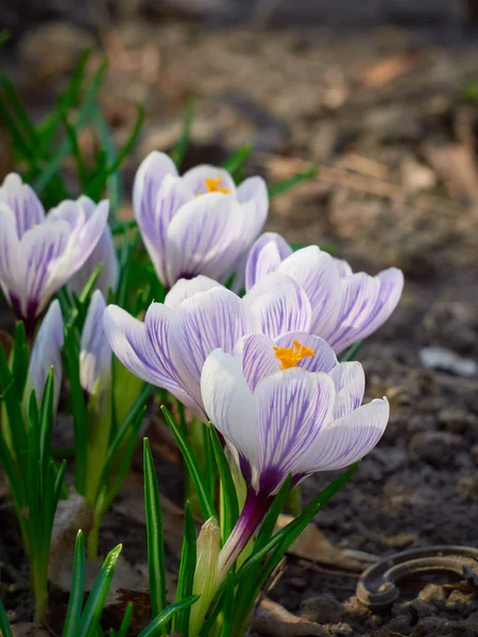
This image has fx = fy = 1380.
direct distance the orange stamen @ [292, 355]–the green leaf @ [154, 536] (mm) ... 68
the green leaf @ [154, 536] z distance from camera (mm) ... 402
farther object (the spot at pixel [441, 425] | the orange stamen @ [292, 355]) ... spot at pixel [441, 425]
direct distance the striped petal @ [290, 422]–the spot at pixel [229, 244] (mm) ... 120
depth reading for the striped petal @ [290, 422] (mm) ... 375
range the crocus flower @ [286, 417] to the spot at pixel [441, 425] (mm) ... 235
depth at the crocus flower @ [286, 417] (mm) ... 375
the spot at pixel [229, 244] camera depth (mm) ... 480
